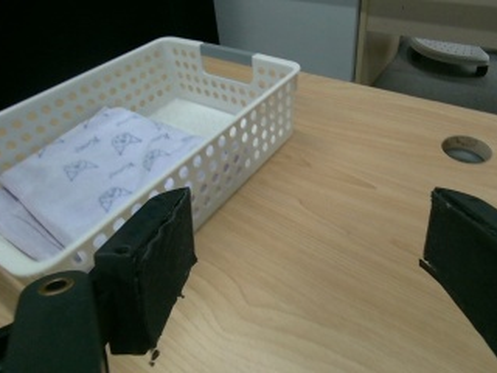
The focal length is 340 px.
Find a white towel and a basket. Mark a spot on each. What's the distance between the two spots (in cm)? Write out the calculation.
White towel: pixel (73, 182), depth ≈ 31.0 cm
Basket: pixel (156, 81), depth ≈ 43.6 cm
Gap in the image plane ≈ 13.6 cm
Depth gap = 43.6 - 31.0 = 12.6 cm
Straight-line distance = sqrt(gap in the image plane^2 + depth gap^2) = sqrt(13.6^2 + 12.6^2) = 18.5 cm
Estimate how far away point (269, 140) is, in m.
0.35
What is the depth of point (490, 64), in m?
1.70
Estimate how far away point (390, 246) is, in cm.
27.5
